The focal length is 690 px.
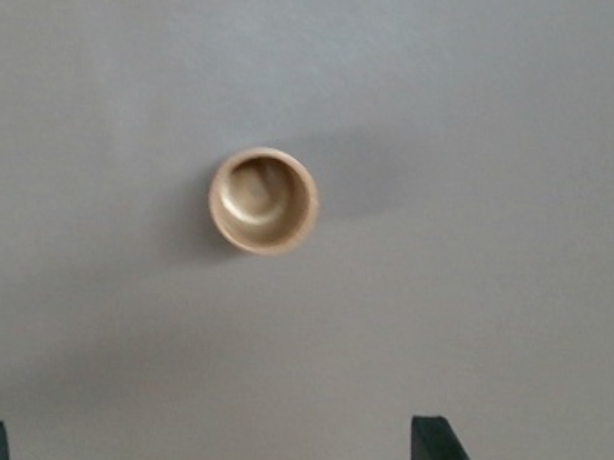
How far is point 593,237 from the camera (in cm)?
69.6

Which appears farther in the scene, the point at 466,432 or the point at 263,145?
the point at 466,432

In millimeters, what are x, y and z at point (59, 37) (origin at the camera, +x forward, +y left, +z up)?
(598, 227, 176)

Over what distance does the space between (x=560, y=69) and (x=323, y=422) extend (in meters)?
0.413

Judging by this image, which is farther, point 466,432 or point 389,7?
point 466,432

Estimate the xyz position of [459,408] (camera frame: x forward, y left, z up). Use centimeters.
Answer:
(70.5, -15.0, -17.6)

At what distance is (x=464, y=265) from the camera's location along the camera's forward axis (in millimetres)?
683

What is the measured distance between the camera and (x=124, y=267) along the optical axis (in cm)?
63.9

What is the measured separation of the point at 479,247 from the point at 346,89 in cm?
20.2

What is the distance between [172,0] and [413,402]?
45.3 cm

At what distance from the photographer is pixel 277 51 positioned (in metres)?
0.627

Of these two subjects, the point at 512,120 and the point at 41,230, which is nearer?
the point at 41,230

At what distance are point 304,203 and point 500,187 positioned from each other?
0.229 metres

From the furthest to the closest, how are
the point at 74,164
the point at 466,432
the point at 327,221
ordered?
the point at 466,432, the point at 327,221, the point at 74,164

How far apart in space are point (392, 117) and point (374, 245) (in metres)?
0.124

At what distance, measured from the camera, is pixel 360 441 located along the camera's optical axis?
0.697m

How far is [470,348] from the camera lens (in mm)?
697

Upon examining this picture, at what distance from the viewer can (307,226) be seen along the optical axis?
52.8 cm

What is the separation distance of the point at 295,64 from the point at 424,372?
1.073 ft

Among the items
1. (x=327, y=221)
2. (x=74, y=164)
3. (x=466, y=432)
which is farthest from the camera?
(x=466, y=432)

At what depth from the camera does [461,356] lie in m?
0.697

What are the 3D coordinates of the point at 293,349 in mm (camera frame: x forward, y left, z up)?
(674, 14, -115)

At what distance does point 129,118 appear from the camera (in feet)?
2.028
